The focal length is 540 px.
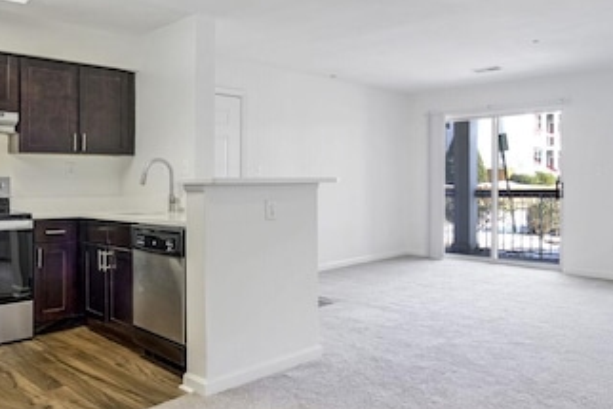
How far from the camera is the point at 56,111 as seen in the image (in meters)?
4.34

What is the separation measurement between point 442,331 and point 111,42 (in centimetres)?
374

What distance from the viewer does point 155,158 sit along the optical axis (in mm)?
4660

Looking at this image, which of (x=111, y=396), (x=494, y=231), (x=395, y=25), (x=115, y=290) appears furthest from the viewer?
(x=494, y=231)

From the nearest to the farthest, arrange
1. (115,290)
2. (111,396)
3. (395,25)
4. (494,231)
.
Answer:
(111,396) → (115,290) → (395,25) → (494,231)

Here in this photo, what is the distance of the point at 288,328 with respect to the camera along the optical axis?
10.9 ft

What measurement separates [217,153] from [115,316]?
7.75ft

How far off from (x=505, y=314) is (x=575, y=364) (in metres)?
1.25

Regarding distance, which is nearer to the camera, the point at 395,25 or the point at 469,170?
the point at 395,25

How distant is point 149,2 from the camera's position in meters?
4.01

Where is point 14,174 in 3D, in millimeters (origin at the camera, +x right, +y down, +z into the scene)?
(-2394, -248, 4364)

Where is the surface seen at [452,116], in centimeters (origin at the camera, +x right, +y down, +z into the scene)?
(208, -126, 785)

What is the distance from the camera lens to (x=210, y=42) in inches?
176

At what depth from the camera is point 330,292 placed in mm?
5535

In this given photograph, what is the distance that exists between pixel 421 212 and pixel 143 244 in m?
5.39

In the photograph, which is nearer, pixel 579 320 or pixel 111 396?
pixel 111 396

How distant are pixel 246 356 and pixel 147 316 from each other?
2.64 feet

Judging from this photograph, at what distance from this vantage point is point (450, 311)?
188 inches

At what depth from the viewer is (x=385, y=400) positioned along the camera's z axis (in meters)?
2.81

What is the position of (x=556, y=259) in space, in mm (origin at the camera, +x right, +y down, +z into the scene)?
(3477, 771, 7665)

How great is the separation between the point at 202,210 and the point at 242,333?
0.75 meters

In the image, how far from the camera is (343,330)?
4142 millimetres

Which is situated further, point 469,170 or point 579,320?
point 469,170
